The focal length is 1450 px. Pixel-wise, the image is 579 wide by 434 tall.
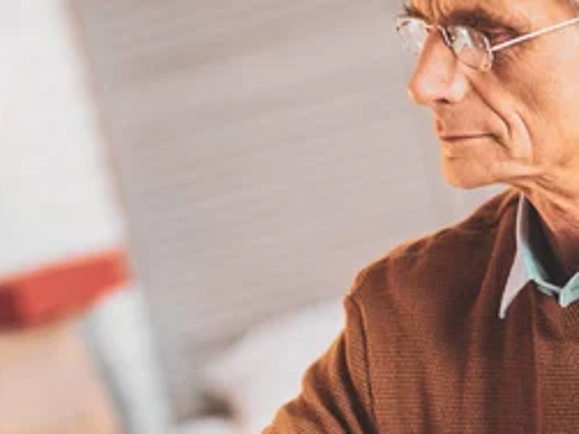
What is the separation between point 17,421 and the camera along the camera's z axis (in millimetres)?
3573

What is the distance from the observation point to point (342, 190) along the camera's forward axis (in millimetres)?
3604

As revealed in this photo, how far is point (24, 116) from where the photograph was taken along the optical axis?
13.5 feet

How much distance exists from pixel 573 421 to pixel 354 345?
240mm

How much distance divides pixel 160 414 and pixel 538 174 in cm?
302

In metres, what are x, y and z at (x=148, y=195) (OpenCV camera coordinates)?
(-0.36, -0.06, 3.70)

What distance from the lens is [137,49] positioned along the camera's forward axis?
3.66m

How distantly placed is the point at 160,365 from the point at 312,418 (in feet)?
8.18

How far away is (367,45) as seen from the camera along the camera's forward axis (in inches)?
141

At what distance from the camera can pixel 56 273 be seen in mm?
3777

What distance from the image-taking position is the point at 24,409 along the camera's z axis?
11.8 feet

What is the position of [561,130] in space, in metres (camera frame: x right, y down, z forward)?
(0.22, -0.07, 1.17)

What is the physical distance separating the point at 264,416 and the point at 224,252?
2.63 feet

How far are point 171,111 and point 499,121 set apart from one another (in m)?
2.55

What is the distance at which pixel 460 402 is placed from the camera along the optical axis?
1.25 metres

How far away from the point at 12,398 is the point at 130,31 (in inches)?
38.2

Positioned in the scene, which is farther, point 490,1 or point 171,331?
point 171,331

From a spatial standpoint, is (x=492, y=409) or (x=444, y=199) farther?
(x=444, y=199)

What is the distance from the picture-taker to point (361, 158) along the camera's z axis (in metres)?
3.60

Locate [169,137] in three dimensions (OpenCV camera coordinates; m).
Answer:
(-0.31, -0.20, 3.69)

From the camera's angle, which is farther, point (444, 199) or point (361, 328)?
point (444, 199)
